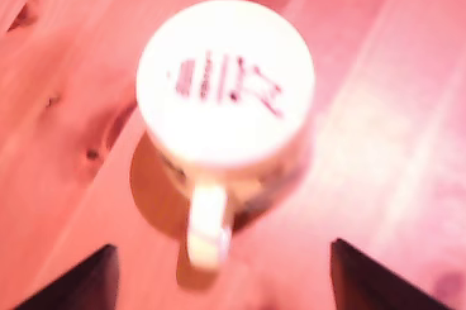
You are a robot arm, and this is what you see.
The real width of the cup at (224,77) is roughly 0.06 m.
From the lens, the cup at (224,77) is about 0.23 m away.
